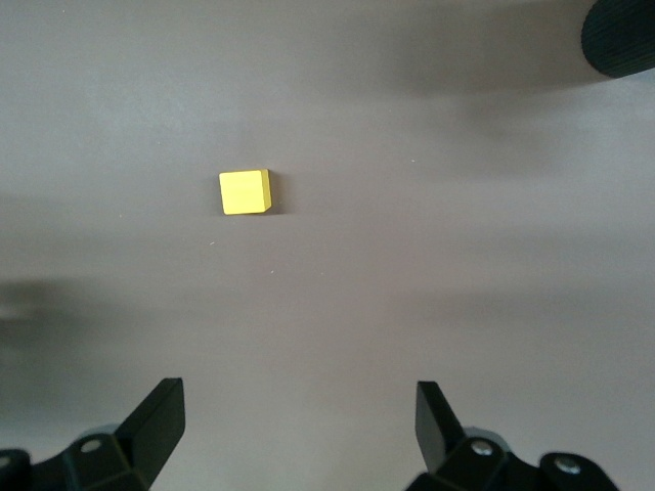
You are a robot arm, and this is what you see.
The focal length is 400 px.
the block located at (247, 192) measured width = 2.2 inches
the block located at (247, 192) depth estimate = 18.2 inches
